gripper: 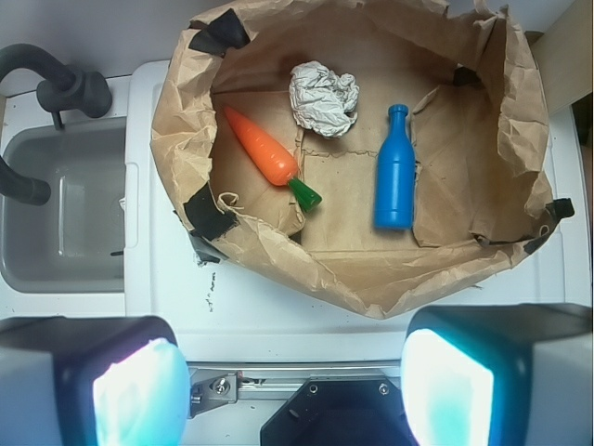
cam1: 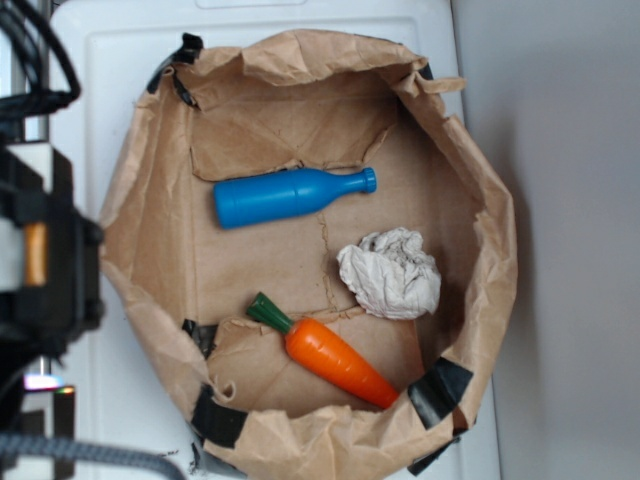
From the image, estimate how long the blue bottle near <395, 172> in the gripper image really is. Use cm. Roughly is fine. About 11 centimeters.
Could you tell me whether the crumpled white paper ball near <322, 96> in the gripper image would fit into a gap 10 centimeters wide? Yes.
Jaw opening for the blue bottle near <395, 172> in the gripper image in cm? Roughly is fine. About 3 centimeters.
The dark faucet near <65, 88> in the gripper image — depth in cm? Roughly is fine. About 28 centimeters.
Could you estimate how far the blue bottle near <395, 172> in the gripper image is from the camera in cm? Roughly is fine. About 25 centimeters.
